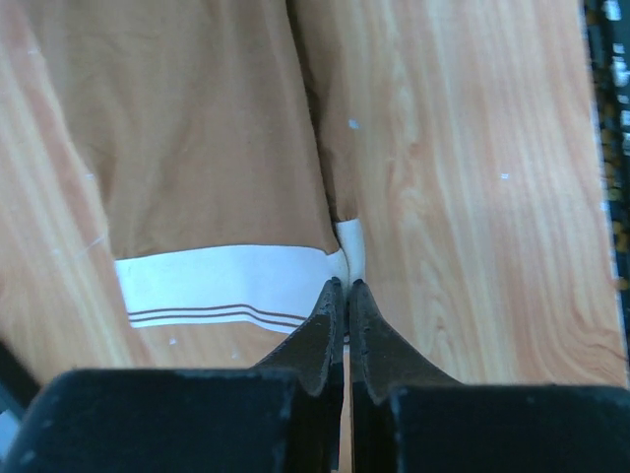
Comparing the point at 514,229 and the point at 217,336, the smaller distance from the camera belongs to the point at 514,229.
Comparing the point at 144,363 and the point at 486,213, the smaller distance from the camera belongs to the point at 486,213.
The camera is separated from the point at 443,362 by 0.210 m.
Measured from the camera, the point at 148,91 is 0.213 m away.
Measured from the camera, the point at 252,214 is 0.210 m away.
